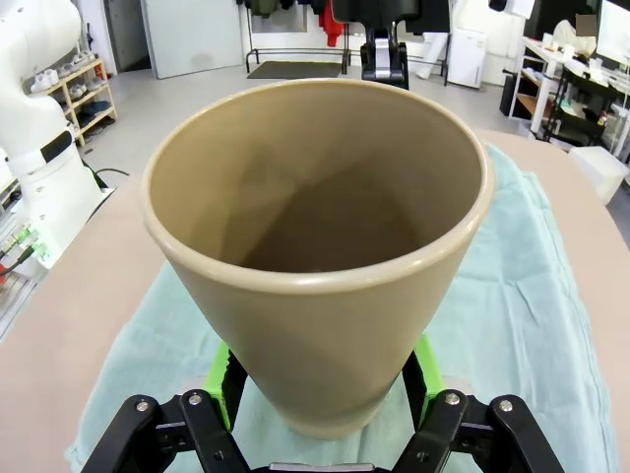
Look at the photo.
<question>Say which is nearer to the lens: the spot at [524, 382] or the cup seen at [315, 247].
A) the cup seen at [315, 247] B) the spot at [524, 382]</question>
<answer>A) the cup seen at [315, 247]</answer>
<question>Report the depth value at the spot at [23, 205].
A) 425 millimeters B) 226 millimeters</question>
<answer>A) 425 millimeters</answer>
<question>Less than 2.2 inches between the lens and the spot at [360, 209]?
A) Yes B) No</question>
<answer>B) No</answer>
